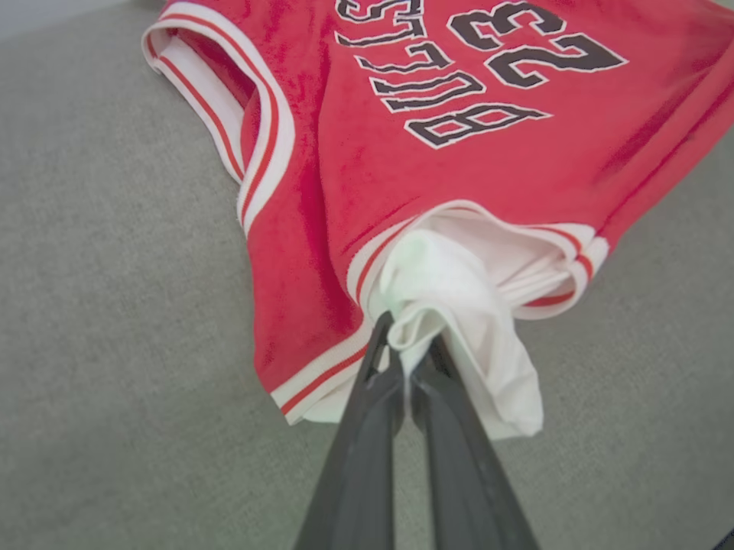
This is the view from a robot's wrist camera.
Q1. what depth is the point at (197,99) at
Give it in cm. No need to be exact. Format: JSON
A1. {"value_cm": 22}

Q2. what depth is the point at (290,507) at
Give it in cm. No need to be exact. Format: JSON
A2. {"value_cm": 16}

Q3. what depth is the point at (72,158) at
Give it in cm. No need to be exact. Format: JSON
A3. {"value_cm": 23}

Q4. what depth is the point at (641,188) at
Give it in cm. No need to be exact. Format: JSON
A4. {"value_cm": 18}

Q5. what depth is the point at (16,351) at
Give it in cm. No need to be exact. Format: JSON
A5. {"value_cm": 18}

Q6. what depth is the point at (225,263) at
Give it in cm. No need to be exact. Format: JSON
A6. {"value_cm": 20}

